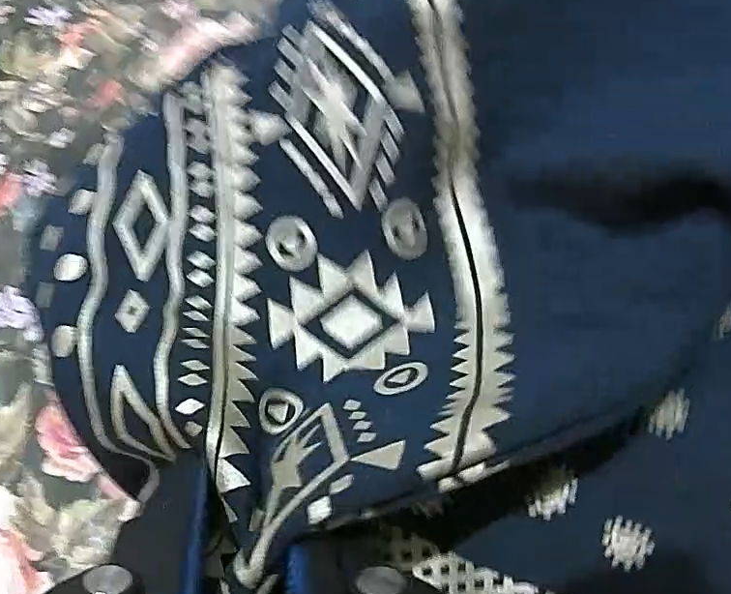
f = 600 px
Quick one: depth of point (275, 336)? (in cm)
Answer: About 12.5 centimeters.
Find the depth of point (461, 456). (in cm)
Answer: Around 10.0 centimeters.
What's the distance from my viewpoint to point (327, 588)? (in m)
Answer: Its depth is about 0.079 meters.
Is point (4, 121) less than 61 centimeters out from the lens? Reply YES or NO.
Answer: YES
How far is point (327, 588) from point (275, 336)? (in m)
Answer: Approximately 0.059 meters.
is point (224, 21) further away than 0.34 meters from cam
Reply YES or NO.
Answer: NO
